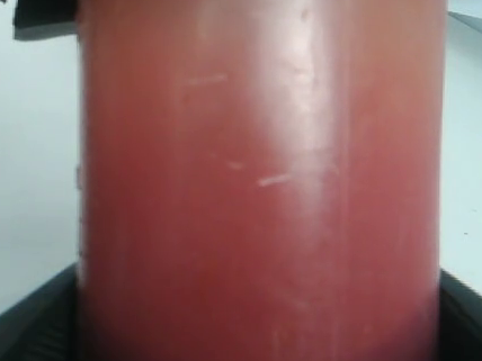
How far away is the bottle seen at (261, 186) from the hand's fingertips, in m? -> Distance from the fingertips to the bottle seen at (261, 186): 0.049 m.
